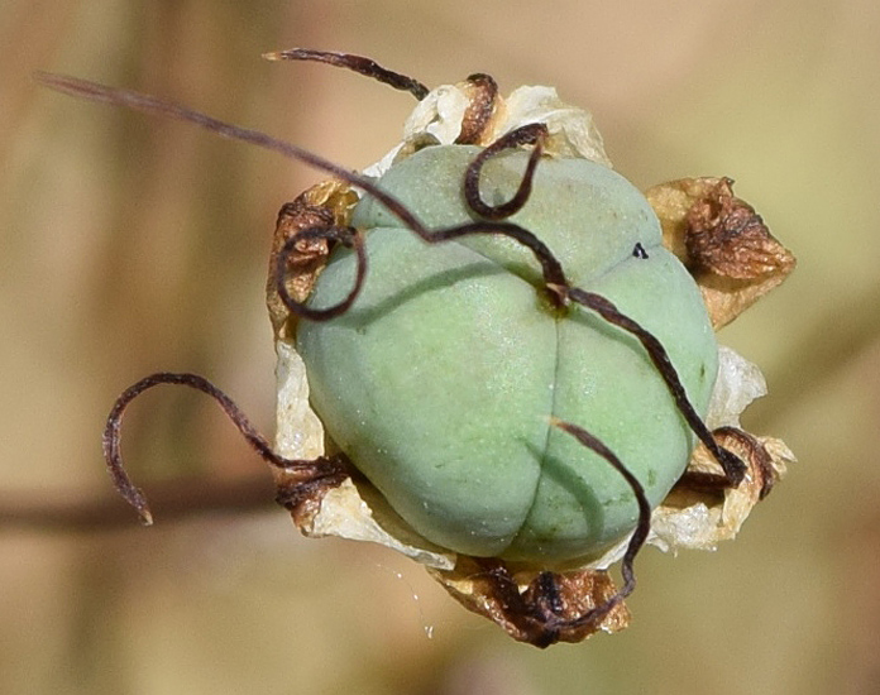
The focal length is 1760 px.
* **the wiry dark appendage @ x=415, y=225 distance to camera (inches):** 1.0
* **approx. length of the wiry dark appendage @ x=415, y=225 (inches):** 0.5
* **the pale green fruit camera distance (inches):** 1.0
